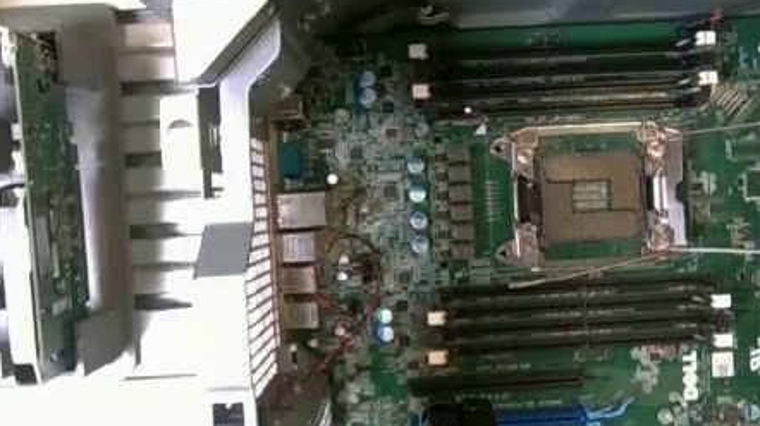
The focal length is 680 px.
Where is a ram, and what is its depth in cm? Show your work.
Pixel: (47, 212)
Endpoints: (40, 40), (65, 370)
Size in the image = sqrt((65 - 40)**2 + (370 - 40)**2) = 331 px
Actual size ~ 16.0 cm
Distance from the camera = focal length * actual size / size in the image = 680 * 16.0 / 331 = 32.9 cm
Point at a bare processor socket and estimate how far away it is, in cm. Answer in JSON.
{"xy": [588, 194], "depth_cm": 35.8}
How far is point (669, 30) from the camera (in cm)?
35.4
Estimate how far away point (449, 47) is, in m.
0.355
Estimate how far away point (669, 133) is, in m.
0.356
